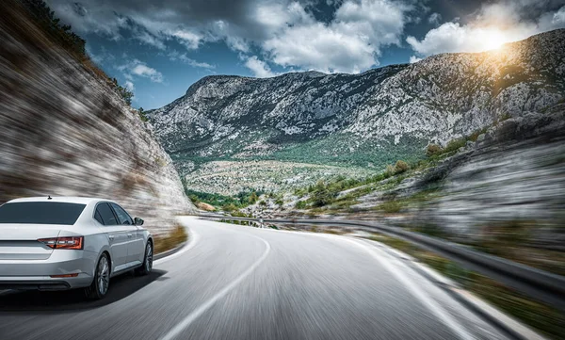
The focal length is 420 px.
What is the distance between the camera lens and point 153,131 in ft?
108

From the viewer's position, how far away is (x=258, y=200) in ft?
230

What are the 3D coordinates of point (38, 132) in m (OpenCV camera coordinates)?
(-6.36, -0.98, 10.90)

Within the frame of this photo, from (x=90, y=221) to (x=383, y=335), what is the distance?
4.42 m

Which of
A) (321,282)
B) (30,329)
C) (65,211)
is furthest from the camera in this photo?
(321,282)

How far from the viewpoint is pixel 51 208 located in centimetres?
622

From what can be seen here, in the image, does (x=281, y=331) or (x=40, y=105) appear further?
(x=40, y=105)

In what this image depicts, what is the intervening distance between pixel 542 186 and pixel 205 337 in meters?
11.2

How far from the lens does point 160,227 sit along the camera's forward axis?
632 inches

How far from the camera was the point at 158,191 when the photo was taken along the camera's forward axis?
18.6m

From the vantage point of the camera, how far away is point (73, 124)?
1328cm

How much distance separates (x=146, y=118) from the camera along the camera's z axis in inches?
1355

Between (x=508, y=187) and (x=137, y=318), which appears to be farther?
(x=508, y=187)

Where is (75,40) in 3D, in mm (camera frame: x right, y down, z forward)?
(-10230, -6385, 20734)

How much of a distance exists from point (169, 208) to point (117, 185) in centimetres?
515

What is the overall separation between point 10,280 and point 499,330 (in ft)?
18.8

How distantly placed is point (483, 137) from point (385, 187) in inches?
553

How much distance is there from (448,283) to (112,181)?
34.8ft

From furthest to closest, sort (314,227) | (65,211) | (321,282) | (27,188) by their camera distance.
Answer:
(314,227) → (27,188) → (321,282) → (65,211)

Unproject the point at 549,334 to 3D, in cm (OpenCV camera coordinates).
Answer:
(276, 171, 434)

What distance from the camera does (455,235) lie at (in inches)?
559

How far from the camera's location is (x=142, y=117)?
32.7 meters

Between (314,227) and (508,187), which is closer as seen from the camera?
(508,187)
